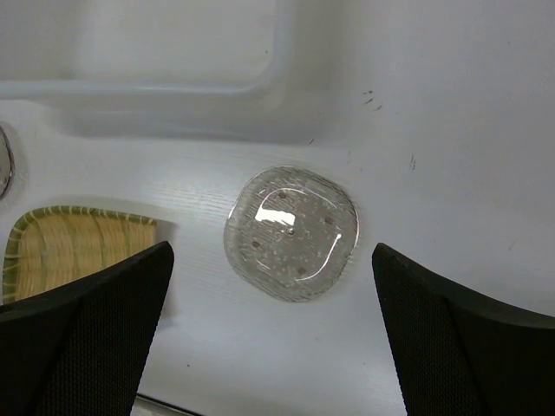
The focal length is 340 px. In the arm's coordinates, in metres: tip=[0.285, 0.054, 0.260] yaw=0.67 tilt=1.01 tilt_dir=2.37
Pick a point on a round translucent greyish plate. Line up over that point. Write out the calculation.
Round translucent greyish plate: pixel (291, 225)
Going straight down, the gripper lands at: (324, 250)
Gap right in the picture ≈ -0.037 m
Gap up in the picture ≈ 0.028 m
Picture right, in the arm's axes = (cos(yaw), sin(yaw)) = (cos(0.67), sin(0.67)) = (0.784, 0.621)
Picture up, in the arm's axes = (-sin(yaw), cos(yaw)) = (-0.621, 0.784)
Move = gap right · picture right + gap up · picture up = -0.037 · (0.784, 0.621) + 0.028 · (-0.621, 0.784) = (-0.046, -0.001) m
Goal = tip + move = (0.285, 0.054) + (-0.046, -0.001) = (0.239, 0.053) m
Distance to move = √((-0.046)² + (-0.001)²) = 0.046 m
Lined up before the move (within 0.02 m)? 0.046 ≥ 0.02, so no
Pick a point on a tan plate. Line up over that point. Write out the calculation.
Tan plate: pixel (58, 244)
Going straight down, the gripper lands at: (324, 250)
Gap right in the picture ≈ -0.348 m
Gap up in the picture ≈ 0.004 m
Picture right, in the arm's axes = (cos(yaw), sin(yaw)) = (cos(0.67), sin(0.67)) = (0.784, 0.621)
Picture up, in the arm's axes = (-sin(yaw), cos(yaw)) = (-0.621, 0.784)
Move = gap right · picture right + gap up · picture up = -0.348 · (0.784, 0.621) + 0.004 · (-0.621, 0.784) = (-0.275, -0.213) m
Goal = tip + move = (0.285, 0.054) + (-0.275, -0.213) = (0.010, -0.159) m
Distance to move = √((-0.275)² + (-0.213)²) = 0.348 m
Lined up before the move (within 0.02 m)? 0.348 ≥ 0.02, so no
